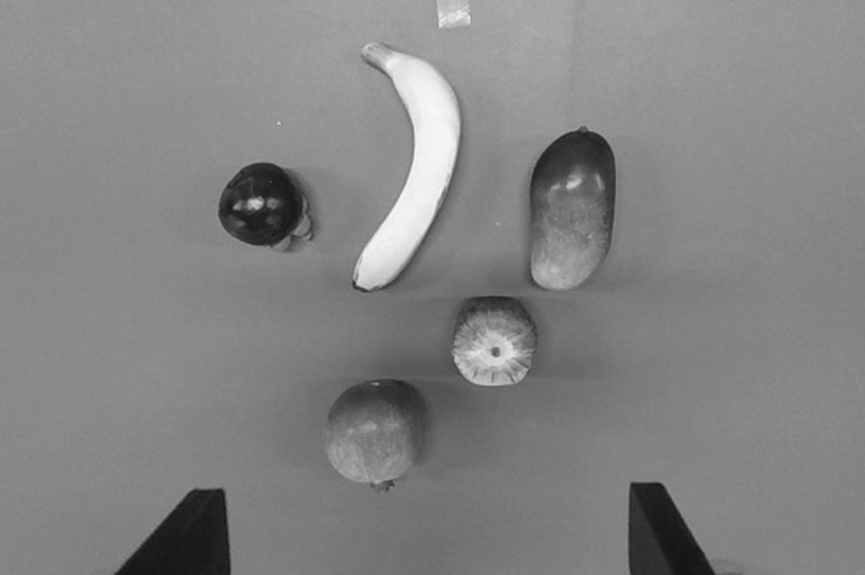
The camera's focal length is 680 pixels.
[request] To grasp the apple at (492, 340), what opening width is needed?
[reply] Approximately 6.2cm
